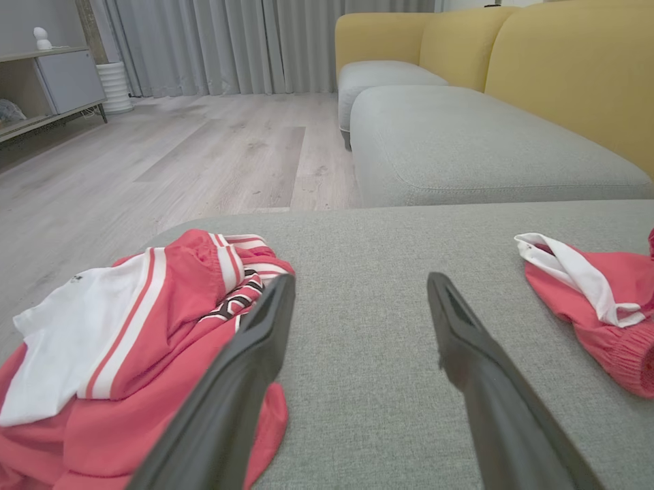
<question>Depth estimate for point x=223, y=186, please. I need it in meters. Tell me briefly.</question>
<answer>About 1.507 metres from the camera.</answer>
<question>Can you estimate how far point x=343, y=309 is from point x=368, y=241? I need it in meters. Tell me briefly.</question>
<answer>Estimated: 0.114 metres.</answer>
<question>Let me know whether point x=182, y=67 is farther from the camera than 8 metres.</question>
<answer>no</answer>
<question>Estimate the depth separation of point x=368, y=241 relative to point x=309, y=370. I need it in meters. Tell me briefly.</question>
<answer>Roughly 0.140 metres.</answer>
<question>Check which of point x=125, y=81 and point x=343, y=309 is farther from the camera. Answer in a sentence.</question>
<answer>The more distant is point x=125, y=81.</answer>
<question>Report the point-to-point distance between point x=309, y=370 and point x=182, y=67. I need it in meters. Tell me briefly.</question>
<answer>roughly 3.921 metres</answer>
